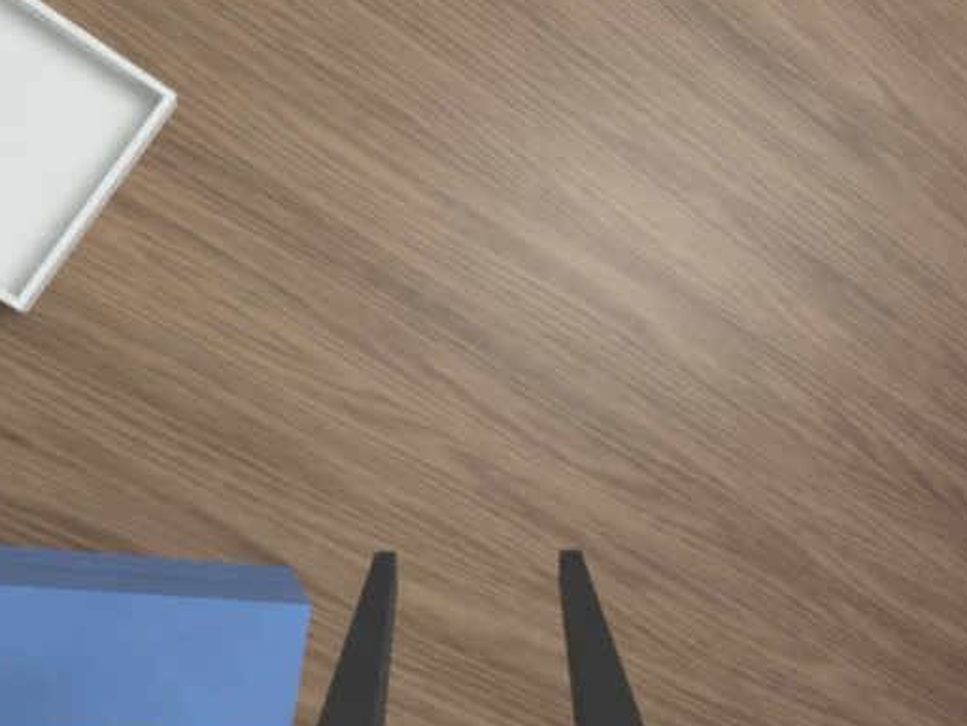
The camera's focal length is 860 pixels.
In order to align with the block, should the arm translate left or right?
left

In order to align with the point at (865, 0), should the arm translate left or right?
right

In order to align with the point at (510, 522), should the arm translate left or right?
right

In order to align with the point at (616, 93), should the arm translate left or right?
right

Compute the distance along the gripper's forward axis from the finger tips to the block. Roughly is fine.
Around 51 millimeters forward.

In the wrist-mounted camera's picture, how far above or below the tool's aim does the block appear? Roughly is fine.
You need 76 millimeters down.

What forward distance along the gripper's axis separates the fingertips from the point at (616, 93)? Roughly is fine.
233 millimeters more.

